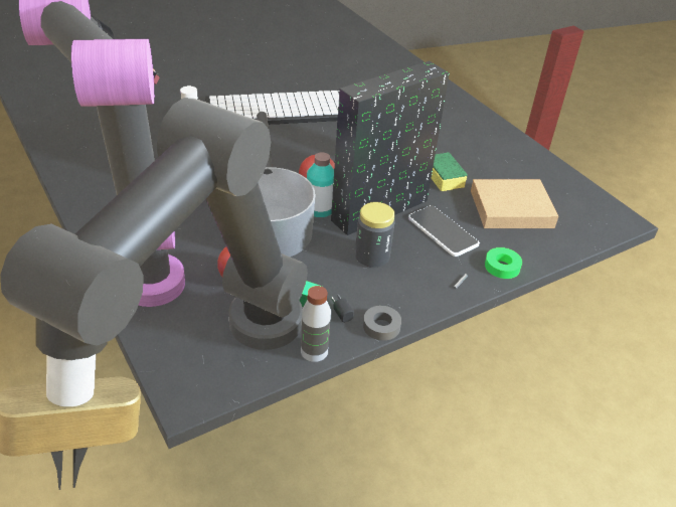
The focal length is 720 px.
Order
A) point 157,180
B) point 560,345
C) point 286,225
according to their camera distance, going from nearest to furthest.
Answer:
point 157,180, point 286,225, point 560,345

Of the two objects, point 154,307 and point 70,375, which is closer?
point 70,375

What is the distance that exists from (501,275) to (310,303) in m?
0.426

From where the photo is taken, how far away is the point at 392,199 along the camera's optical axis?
143.5 centimetres

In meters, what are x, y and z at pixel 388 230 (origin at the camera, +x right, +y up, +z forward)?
(0.092, 0.041, 1.290)

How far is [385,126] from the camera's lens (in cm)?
129.5

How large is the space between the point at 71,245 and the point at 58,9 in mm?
524

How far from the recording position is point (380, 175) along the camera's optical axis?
136.7 centimetres

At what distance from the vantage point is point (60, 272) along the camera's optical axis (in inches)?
27.21

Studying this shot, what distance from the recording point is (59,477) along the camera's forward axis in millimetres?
835

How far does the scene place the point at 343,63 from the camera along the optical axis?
197.0 centimetres

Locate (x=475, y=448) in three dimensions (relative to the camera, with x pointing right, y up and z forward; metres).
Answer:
(0.414, -0.587, 2.156)

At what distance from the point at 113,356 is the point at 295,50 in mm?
1144

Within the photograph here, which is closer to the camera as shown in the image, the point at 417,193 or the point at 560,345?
the point at 417,193

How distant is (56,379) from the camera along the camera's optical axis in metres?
0.760

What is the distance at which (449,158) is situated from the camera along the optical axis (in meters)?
1.577

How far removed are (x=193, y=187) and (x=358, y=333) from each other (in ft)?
1.643
